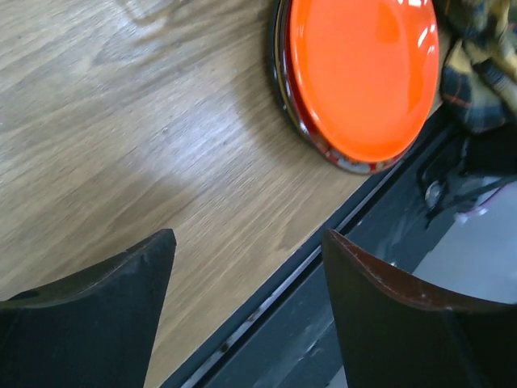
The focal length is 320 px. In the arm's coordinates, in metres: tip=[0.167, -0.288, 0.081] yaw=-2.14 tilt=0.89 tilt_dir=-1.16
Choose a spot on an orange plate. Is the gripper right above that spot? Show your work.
Orange plate: at (365, 60)
Where the gripper would land: (192, 212)
Gap right in the image ≈ 0.129 m
Gap up in the image ≈ 0.104 m
Image right, in the arm's axes = (cos(yaw), sin(yaw)) = (cos(-2.14), sin(-2.14)) = (-0.539, -0.842)
Image up, in the arm's axes = (-sin(yaw), cos(yaw)) = (0.842, -0.539)
Move = gap right × image right + gap up × image up = 0.129 × (-0.539, -0.842) + 0.104 × (0.842, -0.539) = (0.018, -0.165) m
New position = tip + move = (0.167, -0.288) + (0.018, -0.165) = (0.185, -0.453) m
Distance to move = √(0.018² + (-0.165)²) = 0.166 m
Lined up (within 0.02 m)? 0.166 ≥ 0.02, so no
